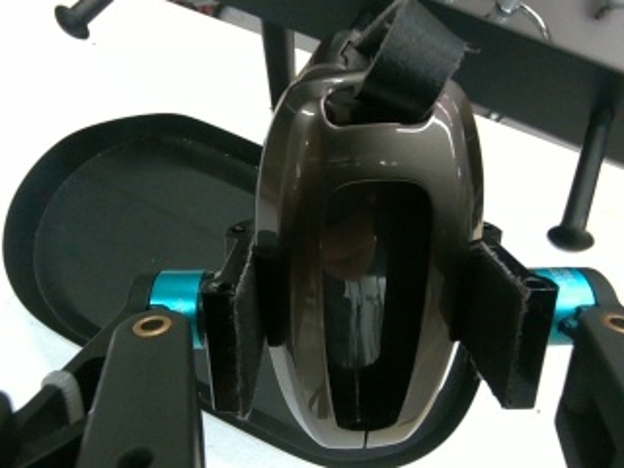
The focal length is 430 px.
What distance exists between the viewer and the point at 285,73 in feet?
0.55

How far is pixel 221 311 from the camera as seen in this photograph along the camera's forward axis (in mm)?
71

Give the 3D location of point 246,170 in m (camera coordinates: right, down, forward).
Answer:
(-0.046, -0.045, 0.300)

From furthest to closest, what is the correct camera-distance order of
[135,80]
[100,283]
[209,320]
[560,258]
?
[135,80] > [560,258] > [100,283] > [209,320]

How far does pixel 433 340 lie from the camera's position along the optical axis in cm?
8.8

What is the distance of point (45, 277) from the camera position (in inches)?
10.65

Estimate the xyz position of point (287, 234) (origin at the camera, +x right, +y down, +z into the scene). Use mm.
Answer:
(-4, 0, 79)

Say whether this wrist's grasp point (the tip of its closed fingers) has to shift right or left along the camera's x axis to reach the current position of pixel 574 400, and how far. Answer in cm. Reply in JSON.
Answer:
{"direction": "right", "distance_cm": 3.4}

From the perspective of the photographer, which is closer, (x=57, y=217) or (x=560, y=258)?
(x=57, y=217)

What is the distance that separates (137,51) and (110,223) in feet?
0.54

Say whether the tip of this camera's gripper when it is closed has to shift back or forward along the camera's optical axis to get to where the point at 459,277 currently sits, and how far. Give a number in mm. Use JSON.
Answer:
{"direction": "back", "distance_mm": 28}

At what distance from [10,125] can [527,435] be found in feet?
1.35

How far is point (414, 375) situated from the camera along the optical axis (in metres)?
0.09

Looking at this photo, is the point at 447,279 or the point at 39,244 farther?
the point at 39,244

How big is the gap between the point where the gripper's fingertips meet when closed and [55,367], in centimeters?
22.6

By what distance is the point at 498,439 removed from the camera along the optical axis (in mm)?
248

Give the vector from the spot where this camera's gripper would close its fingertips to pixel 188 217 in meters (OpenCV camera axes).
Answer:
(-0.094, -0.018, 0.177)

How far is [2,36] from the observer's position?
1.126 feet

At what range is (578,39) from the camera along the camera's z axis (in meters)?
1.23

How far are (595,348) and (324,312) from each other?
0.05 metres

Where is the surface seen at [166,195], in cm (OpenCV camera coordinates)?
(-10.1, -2.6, 29.5)

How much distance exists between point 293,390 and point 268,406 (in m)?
0.17

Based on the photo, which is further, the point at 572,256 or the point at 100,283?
the point at 572,256

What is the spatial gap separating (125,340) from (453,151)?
0.06m

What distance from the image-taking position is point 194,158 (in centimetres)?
30.4

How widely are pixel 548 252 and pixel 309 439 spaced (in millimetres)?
216

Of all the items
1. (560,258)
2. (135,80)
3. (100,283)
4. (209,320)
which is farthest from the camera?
(135,80)
